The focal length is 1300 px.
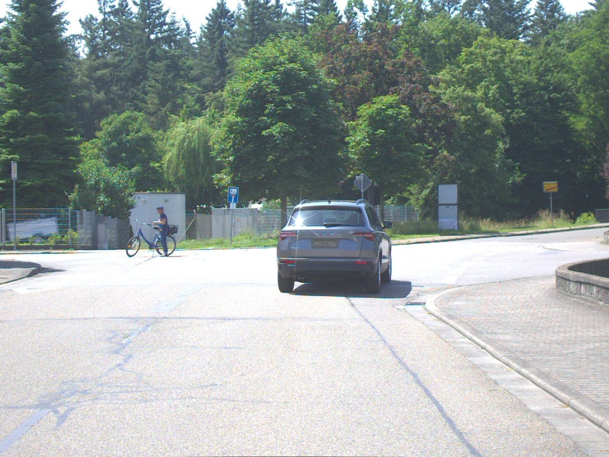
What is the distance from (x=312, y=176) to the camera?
6012 cm

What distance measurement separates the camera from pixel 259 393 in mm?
10595

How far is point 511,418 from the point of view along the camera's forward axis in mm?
9516

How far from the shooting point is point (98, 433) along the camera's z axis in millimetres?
8784

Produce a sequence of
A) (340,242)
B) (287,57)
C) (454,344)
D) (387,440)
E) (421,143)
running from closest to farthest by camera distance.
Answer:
(387,440), (454,344), (340,242), (287,57), (421,143)

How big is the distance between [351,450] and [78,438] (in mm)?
1844

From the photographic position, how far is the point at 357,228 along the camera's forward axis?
2165 centimetres

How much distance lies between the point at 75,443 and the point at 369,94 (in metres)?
62.8

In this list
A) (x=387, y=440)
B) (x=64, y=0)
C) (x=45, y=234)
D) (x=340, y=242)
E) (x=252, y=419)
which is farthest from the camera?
(x=64, y=0)

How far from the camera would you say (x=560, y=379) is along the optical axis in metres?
11.4

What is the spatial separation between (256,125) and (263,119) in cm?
54

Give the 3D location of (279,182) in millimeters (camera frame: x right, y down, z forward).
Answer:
(-1152, -2120, 61147)

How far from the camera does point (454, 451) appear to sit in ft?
26.9

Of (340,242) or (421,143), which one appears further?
(421,143)

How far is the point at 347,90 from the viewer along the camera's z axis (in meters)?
70.4

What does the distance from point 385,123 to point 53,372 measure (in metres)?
54.3

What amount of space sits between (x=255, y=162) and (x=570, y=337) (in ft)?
154

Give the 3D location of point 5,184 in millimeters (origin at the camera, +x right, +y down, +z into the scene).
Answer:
(-12895, -1899, 55997)

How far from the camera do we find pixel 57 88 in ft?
186

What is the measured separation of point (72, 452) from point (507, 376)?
508 cm

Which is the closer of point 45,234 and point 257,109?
point 45,234

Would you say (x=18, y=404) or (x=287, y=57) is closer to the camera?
(x=18, y=404)

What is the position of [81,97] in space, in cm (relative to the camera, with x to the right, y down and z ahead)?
(-993, -580, 5789)
